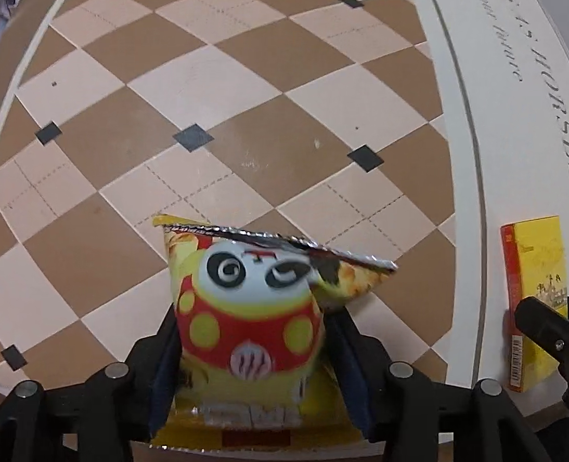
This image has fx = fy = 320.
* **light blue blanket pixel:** not found
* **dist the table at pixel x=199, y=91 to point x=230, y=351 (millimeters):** 123
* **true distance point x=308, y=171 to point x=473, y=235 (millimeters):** 99
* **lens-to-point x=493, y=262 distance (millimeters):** 154
